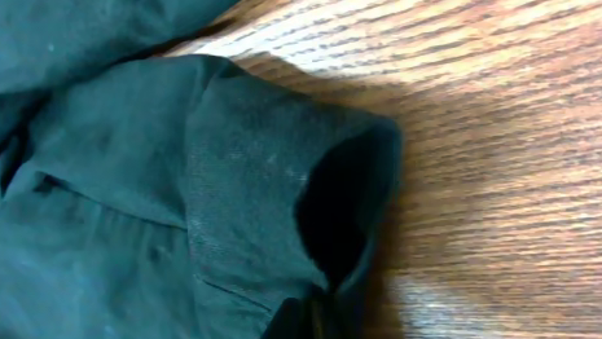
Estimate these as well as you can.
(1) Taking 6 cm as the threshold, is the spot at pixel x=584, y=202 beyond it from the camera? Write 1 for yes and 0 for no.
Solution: 1
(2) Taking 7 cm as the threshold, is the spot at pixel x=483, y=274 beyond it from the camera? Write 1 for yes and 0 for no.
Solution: 1
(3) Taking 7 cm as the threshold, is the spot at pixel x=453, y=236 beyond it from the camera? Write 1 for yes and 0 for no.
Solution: 1
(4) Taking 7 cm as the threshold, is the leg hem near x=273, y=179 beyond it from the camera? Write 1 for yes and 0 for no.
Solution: 1
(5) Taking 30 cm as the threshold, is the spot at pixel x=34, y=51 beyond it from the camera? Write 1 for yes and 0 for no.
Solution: 0
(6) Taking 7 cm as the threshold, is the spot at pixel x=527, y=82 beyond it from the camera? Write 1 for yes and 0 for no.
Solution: 1
